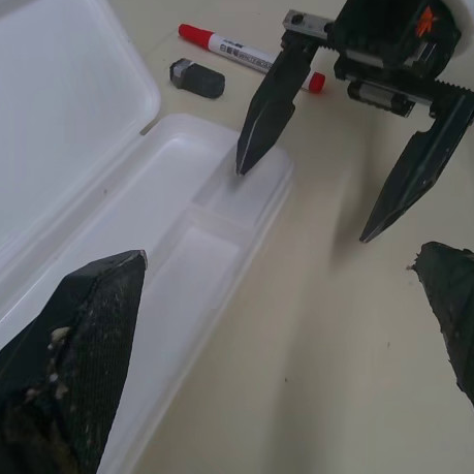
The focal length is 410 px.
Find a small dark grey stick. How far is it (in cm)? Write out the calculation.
Location: (198, 77)
Edges: (170, 69), (225, 88)
Apparent span = √((225 - 170)² + (88 - 69)²) = 58 px
Physical span ≈ 4.1 cm
Distance = focal length · physical span / apparent span = 410 · 4.1 / 58 = 29.0 cm
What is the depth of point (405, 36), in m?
0.160
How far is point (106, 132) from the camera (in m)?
0.229
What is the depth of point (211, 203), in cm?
22.8
